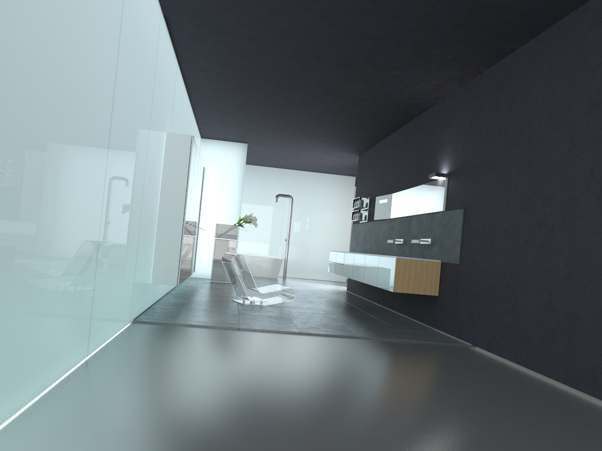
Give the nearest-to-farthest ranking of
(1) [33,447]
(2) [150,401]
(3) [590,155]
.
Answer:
(1) [33,447], (2) [150,401], (3) [590,155]

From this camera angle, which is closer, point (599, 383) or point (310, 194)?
point (599, 383)

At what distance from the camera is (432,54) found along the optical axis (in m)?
6.88

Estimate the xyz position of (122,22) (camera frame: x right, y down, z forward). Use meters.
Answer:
(-1.53, -1.84, 4.48)

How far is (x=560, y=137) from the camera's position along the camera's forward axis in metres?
5.43

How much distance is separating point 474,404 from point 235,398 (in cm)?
187

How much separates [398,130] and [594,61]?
20.2ft

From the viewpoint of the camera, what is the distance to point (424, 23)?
19.7 ft

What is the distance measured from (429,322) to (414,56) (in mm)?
4110

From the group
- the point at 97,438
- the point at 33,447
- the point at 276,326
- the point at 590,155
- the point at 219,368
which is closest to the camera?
the point at 33,447

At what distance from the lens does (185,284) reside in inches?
467

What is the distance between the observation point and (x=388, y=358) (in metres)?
5.60

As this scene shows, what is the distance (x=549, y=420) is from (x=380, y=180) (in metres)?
8.71

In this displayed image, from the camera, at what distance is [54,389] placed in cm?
348

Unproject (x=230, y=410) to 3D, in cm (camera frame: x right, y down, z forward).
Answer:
(-46, 113, 339)

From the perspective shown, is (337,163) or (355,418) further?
(337,163)

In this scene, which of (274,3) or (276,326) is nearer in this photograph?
(274,3)

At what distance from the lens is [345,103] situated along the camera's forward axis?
9509 mm

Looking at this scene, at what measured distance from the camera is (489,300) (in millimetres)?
6573

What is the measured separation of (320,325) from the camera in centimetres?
747

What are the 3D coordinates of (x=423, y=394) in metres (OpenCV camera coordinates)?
(0.99, 1.28, 4.23)

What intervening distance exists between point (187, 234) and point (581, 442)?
20.2 ft

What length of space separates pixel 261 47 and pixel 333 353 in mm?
4305
